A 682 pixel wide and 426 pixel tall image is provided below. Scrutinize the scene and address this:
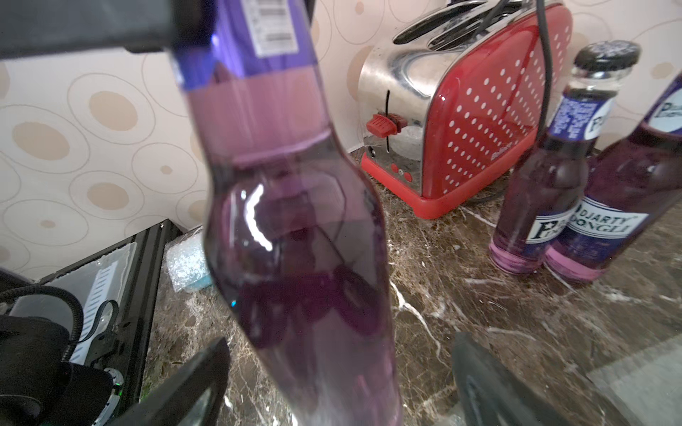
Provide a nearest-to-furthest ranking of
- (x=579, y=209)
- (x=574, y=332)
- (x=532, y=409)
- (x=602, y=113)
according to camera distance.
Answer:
(x=532, y=409)
(x=602, y=113)
(x=579, y=209)
(x=574, y=332)

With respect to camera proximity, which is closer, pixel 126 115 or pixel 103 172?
pixel 126 115

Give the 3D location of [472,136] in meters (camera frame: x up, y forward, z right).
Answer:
(0.084, 0.286, 0.160)

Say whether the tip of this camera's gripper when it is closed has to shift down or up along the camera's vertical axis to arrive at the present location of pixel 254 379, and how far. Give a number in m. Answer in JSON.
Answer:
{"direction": "down", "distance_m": 0.128}

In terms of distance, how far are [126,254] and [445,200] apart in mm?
588

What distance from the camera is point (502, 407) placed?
0.216 ft

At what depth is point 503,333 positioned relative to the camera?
0.244 metres

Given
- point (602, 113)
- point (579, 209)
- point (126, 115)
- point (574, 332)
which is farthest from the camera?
point (126, 115)

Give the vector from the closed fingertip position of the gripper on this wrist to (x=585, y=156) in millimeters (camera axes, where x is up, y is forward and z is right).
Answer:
(89, 79, 180)

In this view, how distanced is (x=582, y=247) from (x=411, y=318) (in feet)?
0.579

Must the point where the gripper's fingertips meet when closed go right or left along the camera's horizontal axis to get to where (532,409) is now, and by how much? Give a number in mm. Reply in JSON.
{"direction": "right", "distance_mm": 48}

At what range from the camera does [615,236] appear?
202 mm

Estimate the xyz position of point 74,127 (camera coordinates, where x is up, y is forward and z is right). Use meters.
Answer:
(0.124, 0.376, -0.420)

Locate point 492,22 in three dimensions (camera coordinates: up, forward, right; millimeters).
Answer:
(193, 260, 167)

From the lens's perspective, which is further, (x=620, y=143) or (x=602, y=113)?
(x=620, y=143)

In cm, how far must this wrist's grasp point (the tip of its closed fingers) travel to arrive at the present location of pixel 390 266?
23.7

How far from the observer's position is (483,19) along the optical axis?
0.283 metres

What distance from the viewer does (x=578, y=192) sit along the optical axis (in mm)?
186

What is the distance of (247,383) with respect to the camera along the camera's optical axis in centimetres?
27.2

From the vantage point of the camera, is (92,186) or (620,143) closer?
(620,143)

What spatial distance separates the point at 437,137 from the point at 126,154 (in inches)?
20.15

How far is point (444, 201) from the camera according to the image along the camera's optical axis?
330 millimetres

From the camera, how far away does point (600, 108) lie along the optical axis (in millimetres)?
152

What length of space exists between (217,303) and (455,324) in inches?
12.58

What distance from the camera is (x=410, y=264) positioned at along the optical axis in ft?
1.040

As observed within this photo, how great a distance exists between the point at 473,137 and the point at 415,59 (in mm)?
109

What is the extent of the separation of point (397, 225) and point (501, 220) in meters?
0.139
